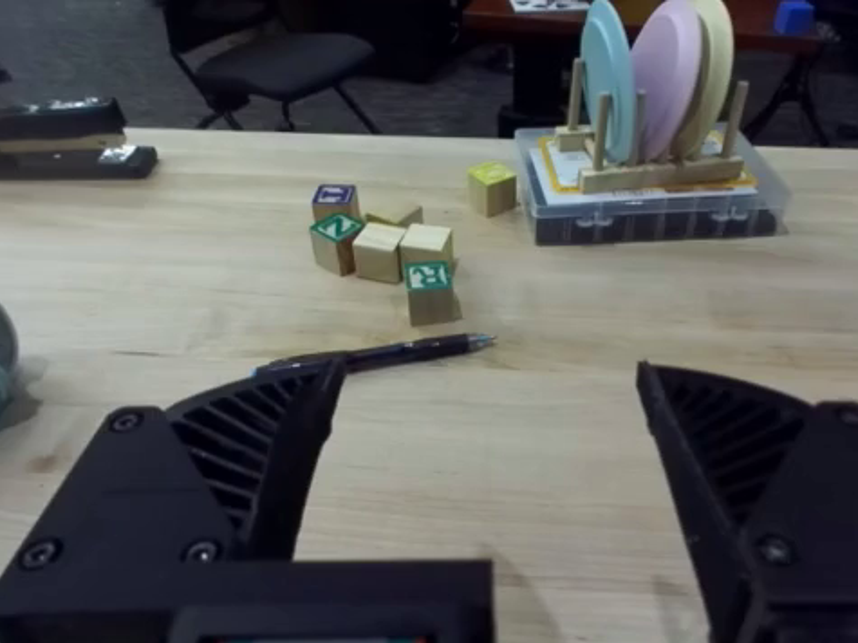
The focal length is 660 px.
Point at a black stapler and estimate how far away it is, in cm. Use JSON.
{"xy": [56, 141], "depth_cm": 56.3}
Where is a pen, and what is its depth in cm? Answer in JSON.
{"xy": [459, 344], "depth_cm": 40.9}
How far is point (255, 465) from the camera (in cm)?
13.6
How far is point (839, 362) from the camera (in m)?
0.408
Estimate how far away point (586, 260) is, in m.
0.490
